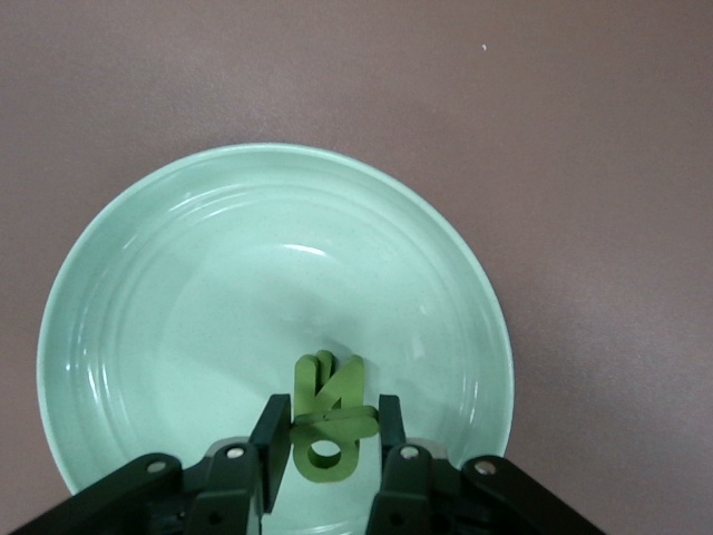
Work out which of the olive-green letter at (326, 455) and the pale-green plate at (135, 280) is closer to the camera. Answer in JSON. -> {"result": "olive-green letter"}
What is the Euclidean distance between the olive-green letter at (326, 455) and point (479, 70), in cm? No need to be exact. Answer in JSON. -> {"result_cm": 17}
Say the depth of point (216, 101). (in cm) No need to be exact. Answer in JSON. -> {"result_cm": 20}
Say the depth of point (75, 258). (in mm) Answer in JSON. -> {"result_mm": 177}
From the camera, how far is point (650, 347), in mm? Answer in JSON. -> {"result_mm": 197}
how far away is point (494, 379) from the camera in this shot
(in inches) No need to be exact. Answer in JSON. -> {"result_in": 7}
